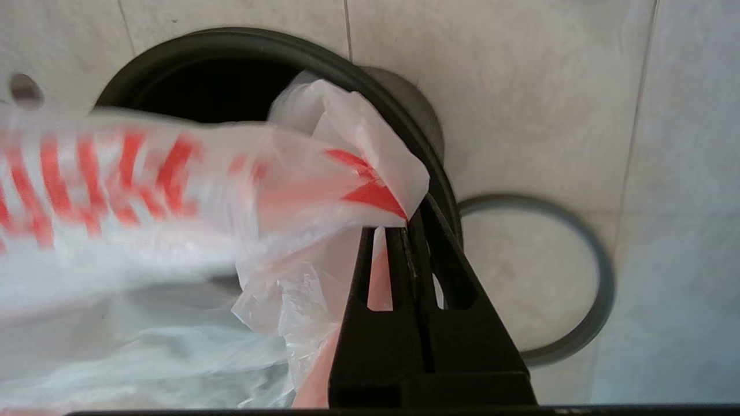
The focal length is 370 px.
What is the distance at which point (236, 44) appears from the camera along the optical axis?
0.183m

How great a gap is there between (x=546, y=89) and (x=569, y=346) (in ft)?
1.084

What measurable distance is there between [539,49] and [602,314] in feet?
1.057

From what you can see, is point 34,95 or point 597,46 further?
point 34,95

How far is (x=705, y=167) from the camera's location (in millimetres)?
356

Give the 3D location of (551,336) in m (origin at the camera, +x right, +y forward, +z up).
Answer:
(0.232, 0.479, -0.165)

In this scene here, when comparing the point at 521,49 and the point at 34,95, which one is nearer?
the point at 521,49

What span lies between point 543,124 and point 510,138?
3.4 centimetres

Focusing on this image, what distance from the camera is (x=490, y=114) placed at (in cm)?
38.5

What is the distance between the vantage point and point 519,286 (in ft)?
1.509

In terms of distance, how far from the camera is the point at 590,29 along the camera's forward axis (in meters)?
0.333

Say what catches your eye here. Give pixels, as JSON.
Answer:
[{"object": "new bag", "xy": [191, 190]}, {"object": "dark-grey hoop", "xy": [584, 277]}, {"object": "bin", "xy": [243, 64]}]

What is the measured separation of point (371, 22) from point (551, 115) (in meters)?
0.205

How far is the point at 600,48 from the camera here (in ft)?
1.107

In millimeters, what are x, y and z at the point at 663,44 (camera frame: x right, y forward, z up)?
(257, 325, 147)

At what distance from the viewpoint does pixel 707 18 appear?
1.017ft

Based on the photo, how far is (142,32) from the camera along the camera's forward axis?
435mm
